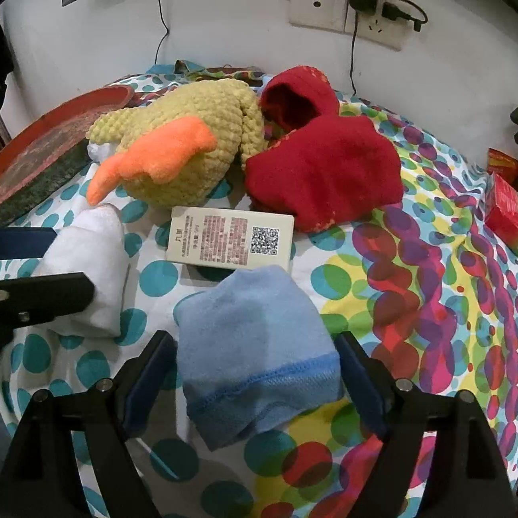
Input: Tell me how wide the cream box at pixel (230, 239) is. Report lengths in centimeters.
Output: 3.0 centimeters
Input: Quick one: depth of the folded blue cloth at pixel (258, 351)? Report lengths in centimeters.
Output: 8.9 centimeters
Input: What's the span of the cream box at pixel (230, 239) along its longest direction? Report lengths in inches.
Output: 2.5 inches
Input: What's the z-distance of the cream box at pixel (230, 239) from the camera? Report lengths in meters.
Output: 0.121 meters
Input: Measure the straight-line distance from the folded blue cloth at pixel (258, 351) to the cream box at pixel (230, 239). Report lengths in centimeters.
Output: 5.7 centimeters
